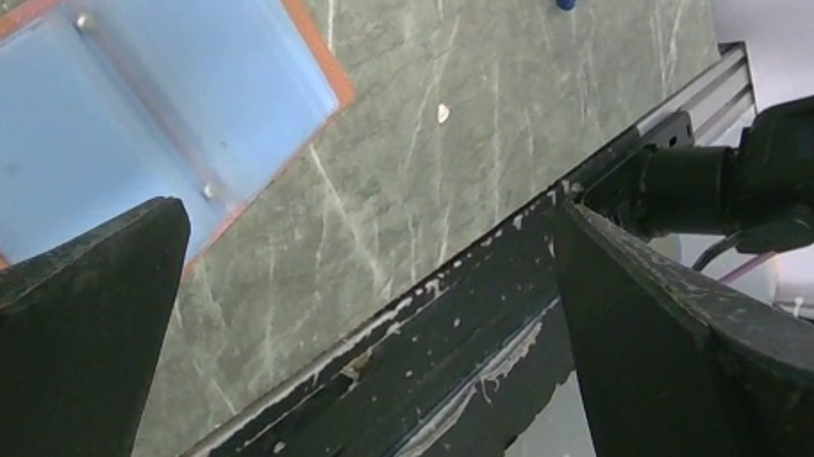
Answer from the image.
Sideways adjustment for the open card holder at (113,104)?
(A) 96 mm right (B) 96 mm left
(B) 96 mm left
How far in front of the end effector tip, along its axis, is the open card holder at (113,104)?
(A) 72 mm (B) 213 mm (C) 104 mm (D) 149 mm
(A) 72 mm
